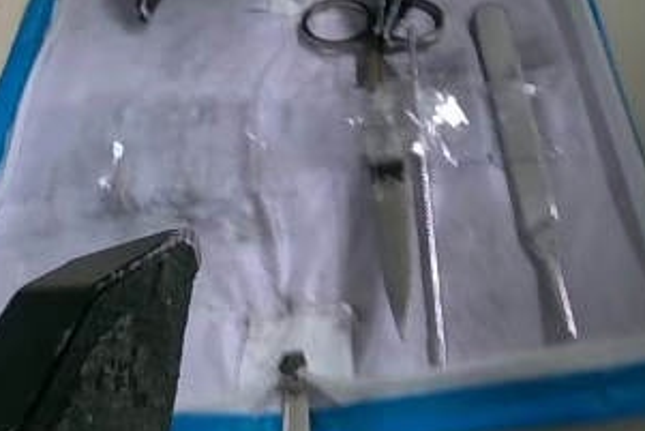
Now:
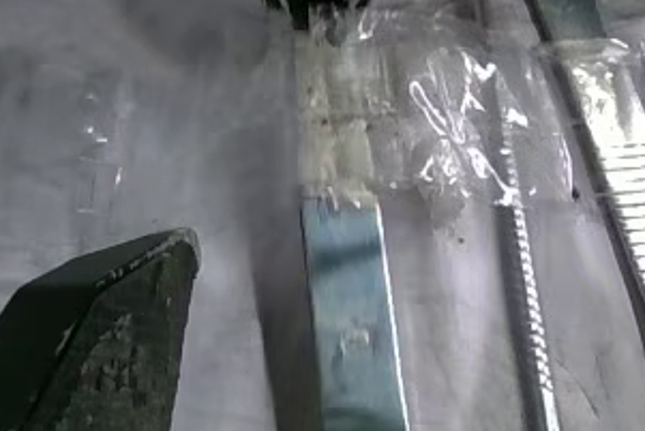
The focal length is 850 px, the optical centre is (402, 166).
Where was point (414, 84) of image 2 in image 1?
[408, 111]
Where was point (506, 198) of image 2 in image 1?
[455, 159]
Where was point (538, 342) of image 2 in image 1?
[463, 222]
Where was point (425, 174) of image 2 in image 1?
[414, 150]
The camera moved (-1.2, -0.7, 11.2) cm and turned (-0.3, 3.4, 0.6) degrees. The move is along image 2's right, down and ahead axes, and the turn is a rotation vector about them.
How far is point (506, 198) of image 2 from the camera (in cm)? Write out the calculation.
Same point in image 1: (455, 159)
Lens distortion: small
With the camera's turn undone = (455, 159) rotated by (0.3, -3.4, -0.6) degrees = (404, 154)
Parallax in x = 404 - 506 = -102 px
Pixels from centre = 404 - 402 = 2 px
Depth = (focal length * move right - pixels from centre * move ahead) / parallax = (850 * (-1.2) - 2 * 11.2) / (-102) = (-1020 - 22.4) / (-102) = -1042.4 / (-102) = 10.2 cm
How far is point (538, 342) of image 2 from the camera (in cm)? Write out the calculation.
Same point in image 1: (463, 222)
Lens distortion: small
With the camera's turn undone = (463, 222) rotated by (0.3, -3.4, -0.6) degrees = (413, 217)
Parallax in x = 413 - 538 = -125 px
Pixels from centre = 413 - 402 = 11 px
Depth = (focal length * move right - pixels from centre * move ahead) / parallax = (850 * (-1.2) - 11 * 11.2) / (-125) = (-1020 - 123.2) / (-125) = -1143.2 / (-125) = 9.1 cm
